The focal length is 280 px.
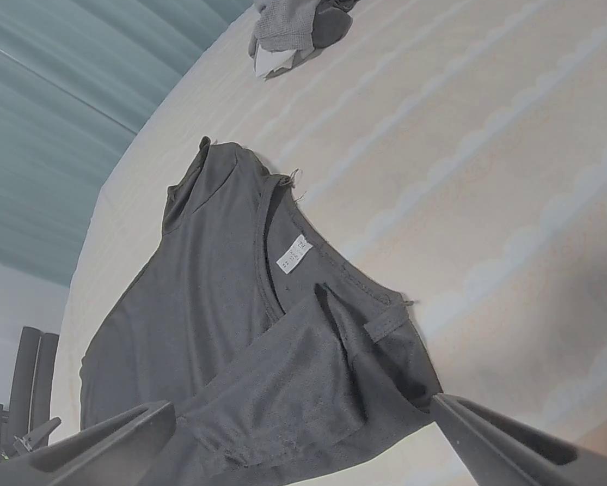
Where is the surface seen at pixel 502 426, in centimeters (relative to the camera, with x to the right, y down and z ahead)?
(5.3, 4.8, 5.6)

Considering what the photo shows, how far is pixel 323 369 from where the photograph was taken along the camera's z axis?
160 millimetres

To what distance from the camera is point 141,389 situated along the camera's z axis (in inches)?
11.77

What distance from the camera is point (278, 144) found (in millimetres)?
322

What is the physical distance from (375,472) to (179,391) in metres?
0.205

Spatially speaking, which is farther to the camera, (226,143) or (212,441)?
(226,143)

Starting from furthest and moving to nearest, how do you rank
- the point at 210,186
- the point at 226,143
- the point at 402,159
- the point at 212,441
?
1. the point at 226,143
2. the point at 210,186
3. the point at 402,159
4. the point at 212,441

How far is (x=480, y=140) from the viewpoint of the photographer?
173 millimetres

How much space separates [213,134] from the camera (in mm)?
476

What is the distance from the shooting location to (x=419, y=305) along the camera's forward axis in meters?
0.158

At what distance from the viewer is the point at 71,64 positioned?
1082 mm

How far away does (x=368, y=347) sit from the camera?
0.151 m

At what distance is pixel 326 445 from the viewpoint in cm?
14.0

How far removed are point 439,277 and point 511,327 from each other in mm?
49

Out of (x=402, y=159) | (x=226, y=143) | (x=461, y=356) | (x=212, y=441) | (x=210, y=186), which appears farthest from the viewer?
(x=226, y=143)

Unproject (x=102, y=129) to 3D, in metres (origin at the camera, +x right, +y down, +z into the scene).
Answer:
(-1.190, -0.692, 1.399)

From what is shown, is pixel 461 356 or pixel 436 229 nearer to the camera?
pixel 461 356

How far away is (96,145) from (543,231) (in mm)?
2022

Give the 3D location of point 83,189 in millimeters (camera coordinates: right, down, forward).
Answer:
(-1516, -390, 1624)

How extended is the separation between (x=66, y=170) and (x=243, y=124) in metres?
1.837

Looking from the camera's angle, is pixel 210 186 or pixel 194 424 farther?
pixel 210 186

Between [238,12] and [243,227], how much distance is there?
1.518m

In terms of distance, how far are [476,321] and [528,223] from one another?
0.064 meters
